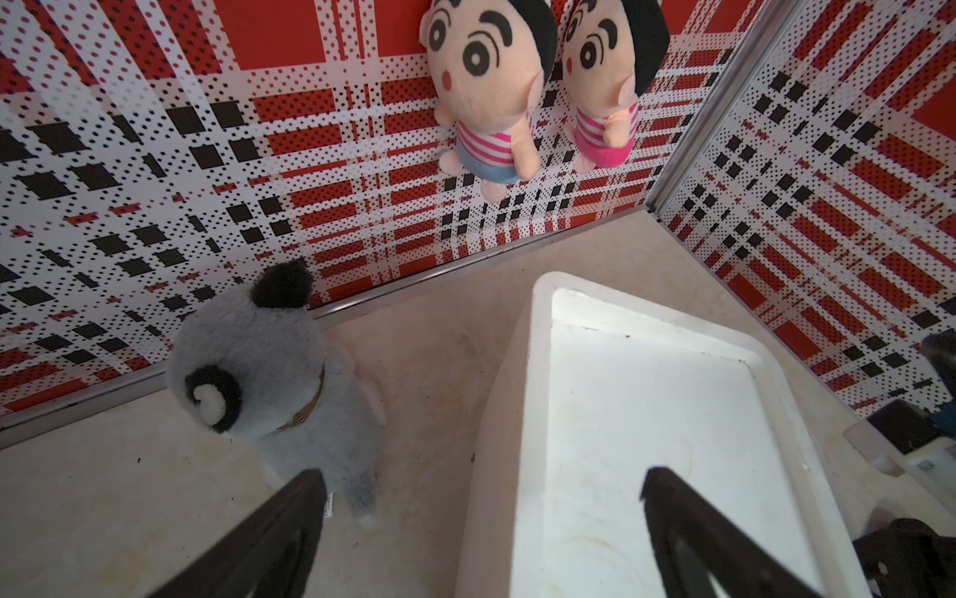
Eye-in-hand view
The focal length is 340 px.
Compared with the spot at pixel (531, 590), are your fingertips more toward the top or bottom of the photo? top
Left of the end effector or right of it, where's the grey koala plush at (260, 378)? left
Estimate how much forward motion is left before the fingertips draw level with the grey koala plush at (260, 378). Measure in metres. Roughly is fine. 0.13
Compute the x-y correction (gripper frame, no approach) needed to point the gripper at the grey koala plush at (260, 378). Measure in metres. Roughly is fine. left: 0.16; down: 0.07
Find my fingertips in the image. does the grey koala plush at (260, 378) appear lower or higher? higher
